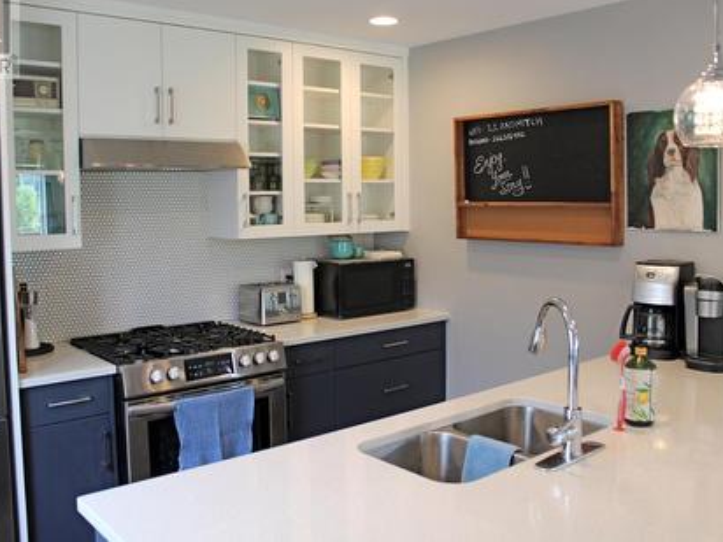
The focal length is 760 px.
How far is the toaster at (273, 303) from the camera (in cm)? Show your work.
Endpoints: (237, 303), (300, 303)
Actual size ≈ 32.5 cm
Size in pixels = 300 - 237 = 63 px
Depth = focal length * actual size / size in pixels = 760 * 32.5 / 63 = 392.1 cm
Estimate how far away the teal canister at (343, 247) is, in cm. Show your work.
Endpoints: (328, 248), (355, 248)
Actual size ≈ 14.8 cm
Size in pixels = 355 - 328 = 27 px
Depth = focal length * actual size / size in pixels = 760 * 14.8 / 27 = 416.6 cm
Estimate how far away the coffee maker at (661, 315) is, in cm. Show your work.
Endpoints: (667, 260), (652, 358)
Actual size ≈ 39.2 cm
Size in pixels = sqrt((667 - 652)^2 + (358 - 260)^2) = 99 px
Depth = focal length * actual size / size in pixels = 760 * 39.2 / 99 = 300.9 cm
